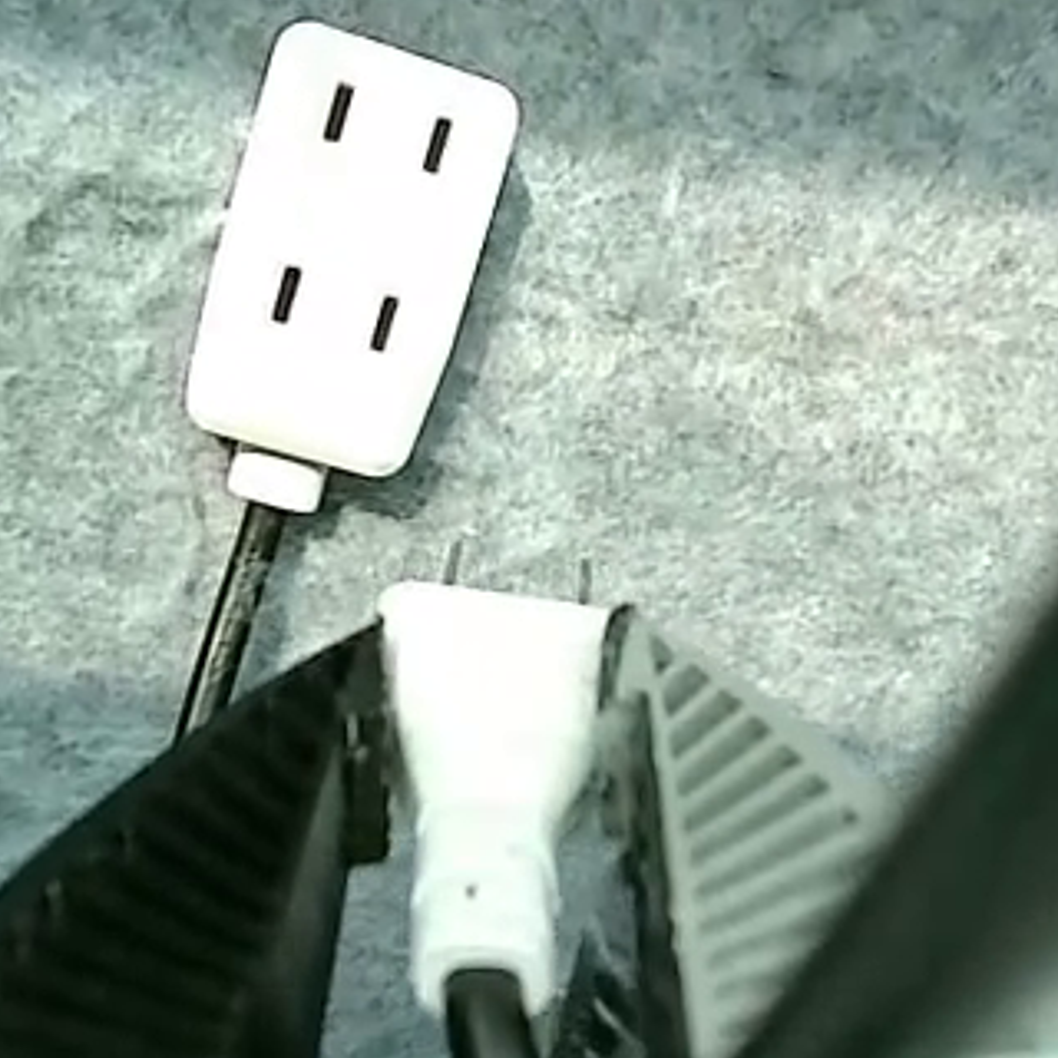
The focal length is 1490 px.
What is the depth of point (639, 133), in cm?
20.1
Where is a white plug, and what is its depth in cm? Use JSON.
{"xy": [500, 775], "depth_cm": 12.8}
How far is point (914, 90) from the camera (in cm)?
20.8
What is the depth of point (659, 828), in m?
0.110
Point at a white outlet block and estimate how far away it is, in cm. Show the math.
Position in the image: (352, 246)
Edges: (284, 455), (408, 50)
Apparent span = √((408 − 284)² + (455 − 50)²) = 424 px
Physical span ≈ 5.5 cm
Distance = focal length × physical span / apparent span = 1490 × 5.5 / 424 = 19.3 cm
